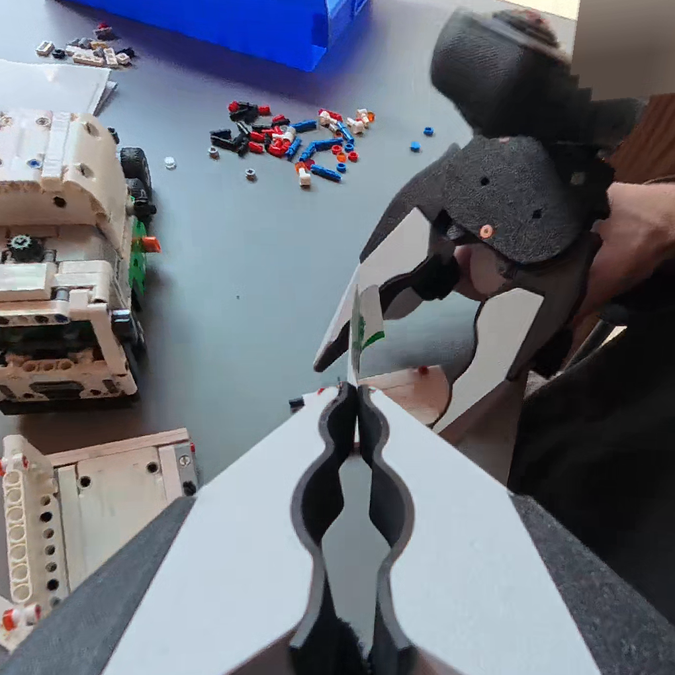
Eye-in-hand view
Between the point at (120, 572) and the point at (185, 122), the more distant from the lens is the point at (185, 122).
The distance of the point at (49, 32) from the point at (344, 10) is about 25.9cm.
The camera's distance to the point at (556, 602) comes out to 6.9cm.
In the depth comparison of the point at (187, 263) and the point at (49, 32), the closer one is the point at (187, 263).
From the look of it, the point at (344, 10) is 53.1cm from the camera.
distance from the point at (556, 602) to the point at (187, 263) is roughly 35.0cm
The scene depth at the point at (494, 372) is 25.3cm.
